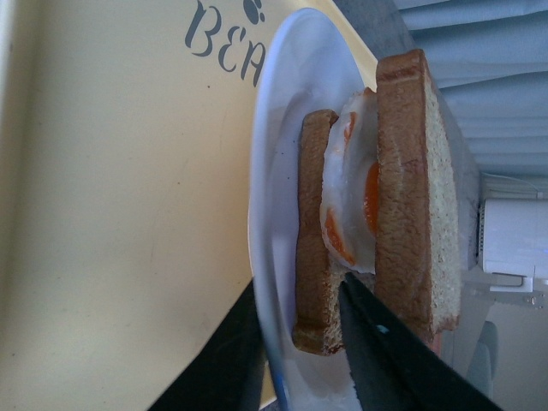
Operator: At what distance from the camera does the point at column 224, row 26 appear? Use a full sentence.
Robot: The distance from the camera to the point at column 224, row 26 is 6 in.
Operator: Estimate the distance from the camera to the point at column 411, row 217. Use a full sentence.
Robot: The range from the camera to the point at column 411, row 217 is 4 in.
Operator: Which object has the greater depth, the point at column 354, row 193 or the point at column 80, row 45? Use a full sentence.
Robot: Out of the point at column 354, row 193 and the point at column 80, row 45, the one further from the camera is the point at column 354, row 193.
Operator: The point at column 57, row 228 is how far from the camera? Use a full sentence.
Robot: The estimated depth of the point at column 57, row 228 from the camera is 4 in.
